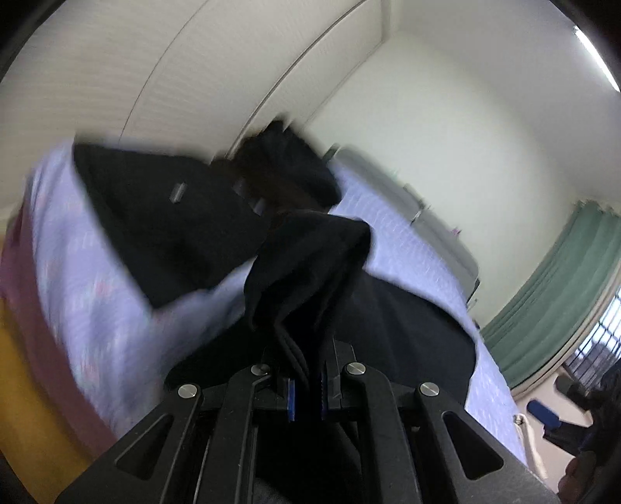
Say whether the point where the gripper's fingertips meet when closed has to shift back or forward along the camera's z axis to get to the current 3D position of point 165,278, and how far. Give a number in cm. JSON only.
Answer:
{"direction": "forward", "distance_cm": 5.8}

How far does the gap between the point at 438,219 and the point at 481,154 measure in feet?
2.97

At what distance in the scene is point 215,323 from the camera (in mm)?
201

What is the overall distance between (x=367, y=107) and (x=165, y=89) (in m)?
1.93

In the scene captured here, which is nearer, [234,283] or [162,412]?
[162,412]

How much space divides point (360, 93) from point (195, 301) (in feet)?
8.33

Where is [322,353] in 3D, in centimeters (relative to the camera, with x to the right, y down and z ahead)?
(0.5, 3.4, 8.5)

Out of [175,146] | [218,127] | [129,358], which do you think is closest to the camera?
[129,358]

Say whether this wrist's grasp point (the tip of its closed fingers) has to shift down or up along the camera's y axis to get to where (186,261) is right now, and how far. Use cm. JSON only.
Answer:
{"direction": "up", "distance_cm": 3.6}

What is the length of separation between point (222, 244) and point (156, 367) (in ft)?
0.50

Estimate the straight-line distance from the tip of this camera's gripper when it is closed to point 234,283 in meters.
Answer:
0.14

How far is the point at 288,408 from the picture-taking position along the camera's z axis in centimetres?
6.3

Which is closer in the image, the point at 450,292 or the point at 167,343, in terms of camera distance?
the point at 167,343

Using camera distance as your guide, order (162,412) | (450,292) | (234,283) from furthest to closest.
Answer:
(450,292) → (234,283) → (162,412)

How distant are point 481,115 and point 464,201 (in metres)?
1.02

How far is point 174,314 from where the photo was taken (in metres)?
0.18

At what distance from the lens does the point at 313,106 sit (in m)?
1.93

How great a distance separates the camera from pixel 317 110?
6.736ft

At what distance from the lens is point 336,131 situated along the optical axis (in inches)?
82.82

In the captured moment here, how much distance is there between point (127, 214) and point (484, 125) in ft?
9.41

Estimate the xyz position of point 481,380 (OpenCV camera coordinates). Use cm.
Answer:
(53.5, 36.6, 52.6)

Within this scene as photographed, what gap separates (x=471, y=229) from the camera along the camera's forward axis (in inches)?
79.31

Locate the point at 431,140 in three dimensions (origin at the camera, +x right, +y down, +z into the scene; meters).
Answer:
(1.202, -1.209, 1.902)

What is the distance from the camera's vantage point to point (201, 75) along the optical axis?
77.2cm

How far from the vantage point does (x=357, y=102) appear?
1.97 metres

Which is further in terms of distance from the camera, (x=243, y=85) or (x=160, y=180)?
(x=243, y=85)

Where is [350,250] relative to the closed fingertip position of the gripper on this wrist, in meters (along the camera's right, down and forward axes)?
(0.017, -0.040, -0.037)
